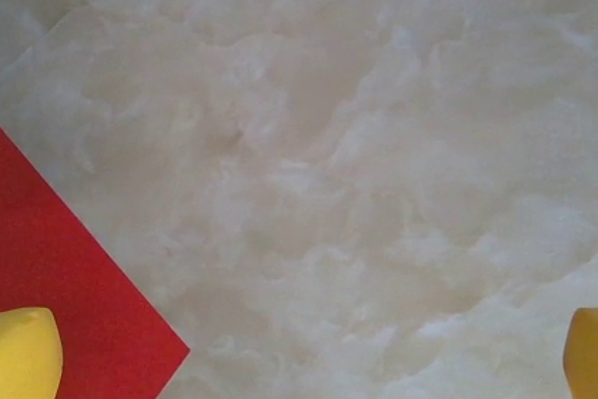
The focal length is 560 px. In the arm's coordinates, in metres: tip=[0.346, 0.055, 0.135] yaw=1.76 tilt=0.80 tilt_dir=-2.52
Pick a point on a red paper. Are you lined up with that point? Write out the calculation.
Red paper: at (20, 247)
Going straight down, the gripper lands at: (449, 303)
Offset right in the image ≈ -0.218 m
Offset up in the image ≈ 0.024 m
Image right, in the arm's axes = (cos(yaw), sin(yaw)) = (cos(1.76), sin(1.76)) = (-0.188, 0.982)
Image up, in the arm's axes = (-sin(yaw), cos(yaw)) = (-0.982, -0.188)
Move = offset right × image right + offset up × image up = -0.218 × (-0.188, 0.982) + 0.024 × (-0.982, -0.188) = (0.017, -0.219) m
Target = tip + move = (0.346, 0.055) + (0.017, -0.219) = (0.363, -0.164) m
Length of the move = √(0.017² + (-0.219)²) = 0.220 m
Lined up (within 0.02 m)? 0.220 ≥ 0.02, so no
